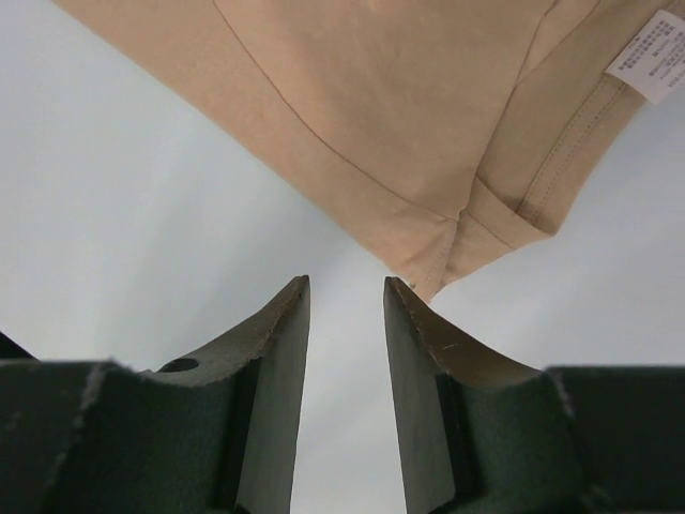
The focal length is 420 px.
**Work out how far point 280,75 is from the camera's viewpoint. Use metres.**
0.247

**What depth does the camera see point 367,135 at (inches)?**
9.7

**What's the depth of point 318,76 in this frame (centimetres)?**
24.0

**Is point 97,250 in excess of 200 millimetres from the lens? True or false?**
True.

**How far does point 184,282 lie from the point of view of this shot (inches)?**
12.5

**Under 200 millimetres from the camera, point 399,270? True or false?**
False.

